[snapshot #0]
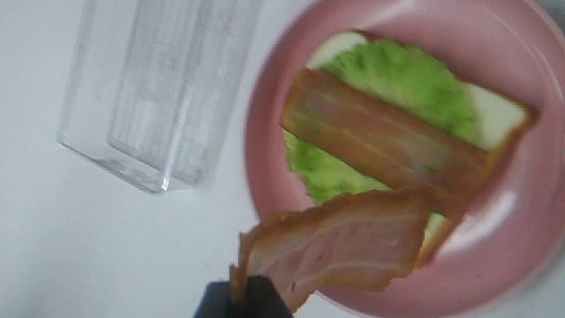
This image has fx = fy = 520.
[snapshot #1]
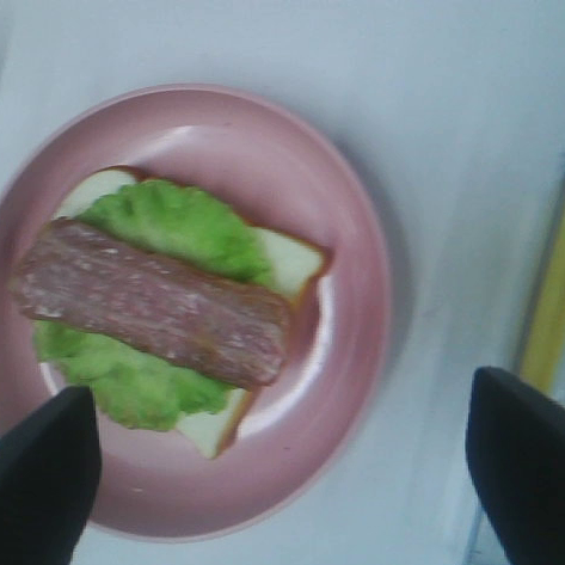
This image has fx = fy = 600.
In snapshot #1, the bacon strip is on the left.
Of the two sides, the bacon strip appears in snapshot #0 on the right.
